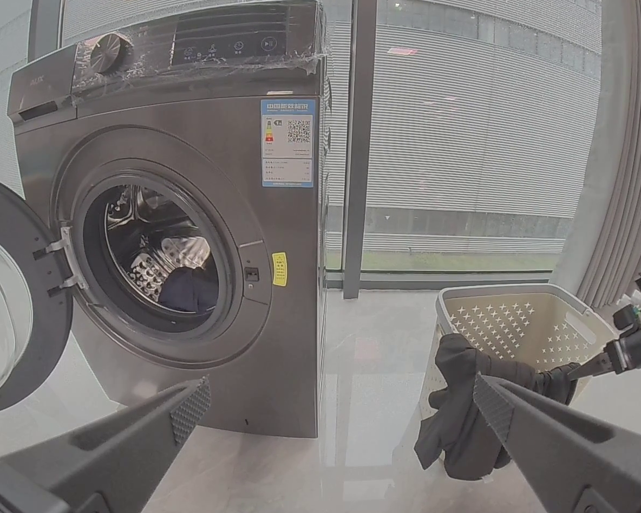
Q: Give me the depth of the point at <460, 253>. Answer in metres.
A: Roughly 1.25 m.
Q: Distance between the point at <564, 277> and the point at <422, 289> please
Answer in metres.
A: Roughly 0.69 m.
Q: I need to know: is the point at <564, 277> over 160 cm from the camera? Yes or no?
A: No.
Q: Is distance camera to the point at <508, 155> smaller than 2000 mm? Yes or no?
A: Yes.
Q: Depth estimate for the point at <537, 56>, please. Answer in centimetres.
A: Roughly 80 cm.
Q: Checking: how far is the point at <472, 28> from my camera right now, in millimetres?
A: Roughly 797 mm.
